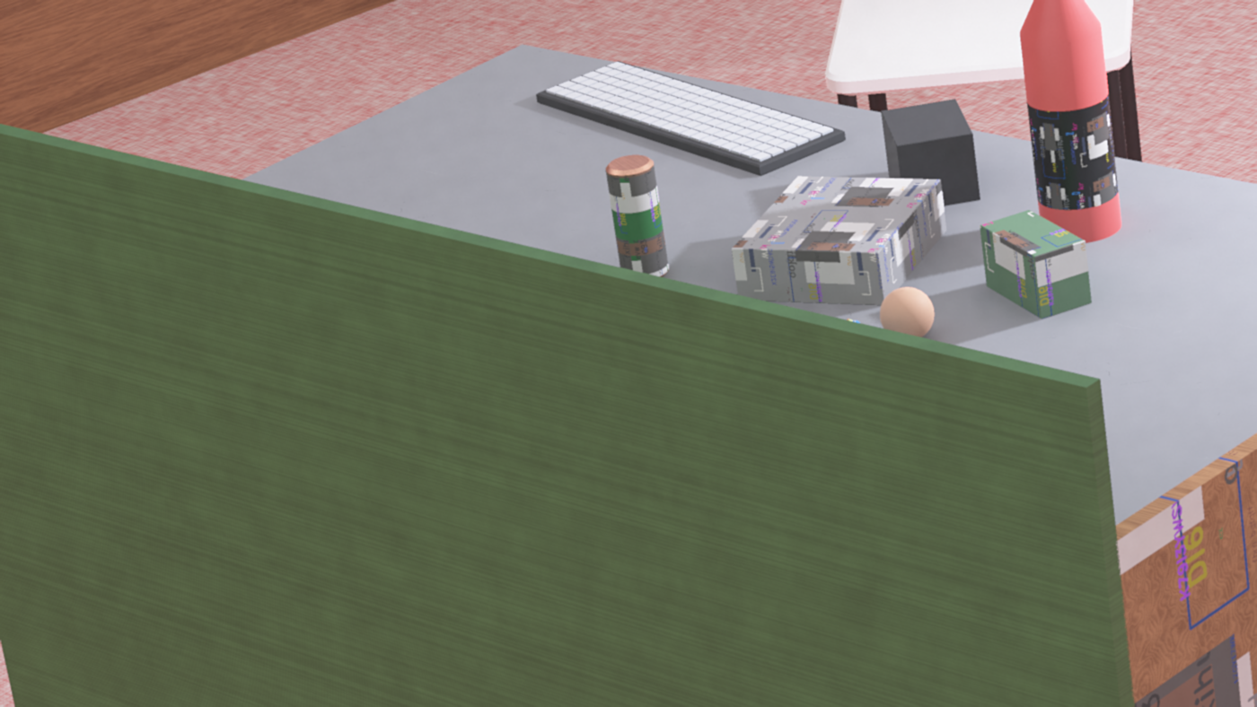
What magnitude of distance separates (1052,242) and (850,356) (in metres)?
0.68

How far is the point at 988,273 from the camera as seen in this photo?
15.814ft

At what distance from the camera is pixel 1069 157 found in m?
4.87

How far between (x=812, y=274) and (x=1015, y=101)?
285.4 cm

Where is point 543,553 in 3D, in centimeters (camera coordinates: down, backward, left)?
(20.0, -453.9, 8.5)

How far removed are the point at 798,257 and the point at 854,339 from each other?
2.446ft

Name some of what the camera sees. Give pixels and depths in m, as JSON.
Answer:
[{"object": "box", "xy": [839, 240], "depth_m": 4.850}, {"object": "keyboard", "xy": [691, 117], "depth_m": 5.381}]

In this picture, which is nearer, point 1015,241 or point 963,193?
point 1015,241

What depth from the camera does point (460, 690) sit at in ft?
15.51

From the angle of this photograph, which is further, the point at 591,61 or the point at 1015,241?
the point at 591,61

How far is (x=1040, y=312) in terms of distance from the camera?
4734mm

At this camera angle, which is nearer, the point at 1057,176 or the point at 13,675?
the point at 1057,176

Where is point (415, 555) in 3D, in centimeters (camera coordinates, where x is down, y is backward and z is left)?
(21.0, -469.0, 22.1)

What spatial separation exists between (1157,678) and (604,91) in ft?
5.35

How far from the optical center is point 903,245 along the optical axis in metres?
4.87

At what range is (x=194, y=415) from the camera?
4868mm

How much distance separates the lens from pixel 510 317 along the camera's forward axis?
4.43 metres

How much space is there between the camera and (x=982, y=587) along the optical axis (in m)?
4.11
